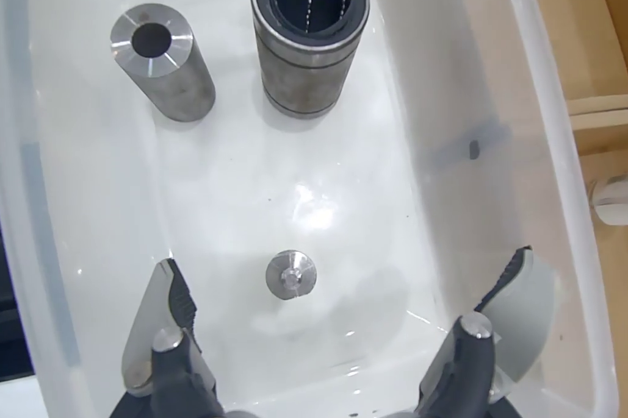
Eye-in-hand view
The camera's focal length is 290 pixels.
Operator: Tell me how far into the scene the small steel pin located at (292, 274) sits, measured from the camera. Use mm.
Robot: I'd estimate 141 millimetres.
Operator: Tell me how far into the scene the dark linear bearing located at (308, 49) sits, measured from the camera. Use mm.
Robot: I'd estimate 121 millimetres.
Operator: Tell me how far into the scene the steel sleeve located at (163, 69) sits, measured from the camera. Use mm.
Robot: I'd estimate 132 millimetres.
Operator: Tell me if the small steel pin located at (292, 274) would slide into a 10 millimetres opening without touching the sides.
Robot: No.
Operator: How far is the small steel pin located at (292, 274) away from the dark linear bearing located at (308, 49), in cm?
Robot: Roughly 10 centimetres.
